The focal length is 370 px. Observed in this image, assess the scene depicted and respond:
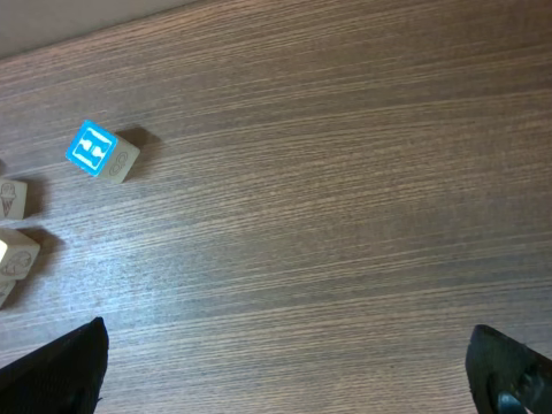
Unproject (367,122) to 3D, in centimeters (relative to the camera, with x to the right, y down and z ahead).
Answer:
(6.3, -5.9, 25.6)

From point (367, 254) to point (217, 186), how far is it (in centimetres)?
11.5

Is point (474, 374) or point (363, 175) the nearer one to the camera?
point (474, 374)

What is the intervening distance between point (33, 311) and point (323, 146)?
249mm

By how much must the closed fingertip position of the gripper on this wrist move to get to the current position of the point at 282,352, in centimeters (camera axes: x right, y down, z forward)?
(0.2, 6.3, 15.6)

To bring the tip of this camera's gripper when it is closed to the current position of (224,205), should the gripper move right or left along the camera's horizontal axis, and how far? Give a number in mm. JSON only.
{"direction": "left", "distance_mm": 39}

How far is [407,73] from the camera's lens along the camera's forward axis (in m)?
0.255

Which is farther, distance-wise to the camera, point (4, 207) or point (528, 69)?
point (4, 207)

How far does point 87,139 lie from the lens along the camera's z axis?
0.841 feet

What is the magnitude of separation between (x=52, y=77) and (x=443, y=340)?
1.147ft

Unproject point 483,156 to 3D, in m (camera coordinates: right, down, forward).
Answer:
(0.137, -0.033, 0.241)

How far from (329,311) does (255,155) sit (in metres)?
0.119

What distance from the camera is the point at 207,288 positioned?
26.4 cm

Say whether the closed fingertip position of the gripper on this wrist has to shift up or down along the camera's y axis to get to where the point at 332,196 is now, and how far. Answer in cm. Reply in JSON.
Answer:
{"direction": "up", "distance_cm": 4.2}

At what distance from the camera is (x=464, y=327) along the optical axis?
23.4cm

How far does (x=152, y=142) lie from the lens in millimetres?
282

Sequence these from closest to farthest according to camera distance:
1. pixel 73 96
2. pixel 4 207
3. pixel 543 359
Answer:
pixel 543 359, pixel 4 207, pixel 73 96

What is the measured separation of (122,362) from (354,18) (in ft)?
0.977

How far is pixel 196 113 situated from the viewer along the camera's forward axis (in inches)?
10.96

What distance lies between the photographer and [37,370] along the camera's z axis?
7.1 centimetres

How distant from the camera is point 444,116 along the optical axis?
0.248m

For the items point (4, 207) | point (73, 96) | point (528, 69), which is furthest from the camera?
point (73, 96)

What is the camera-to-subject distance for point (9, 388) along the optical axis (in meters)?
0.064

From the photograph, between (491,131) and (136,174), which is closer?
(491,131)

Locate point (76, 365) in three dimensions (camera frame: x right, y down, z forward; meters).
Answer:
(-0.044, 0.035, 0.083)

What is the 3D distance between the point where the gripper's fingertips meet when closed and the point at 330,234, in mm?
163
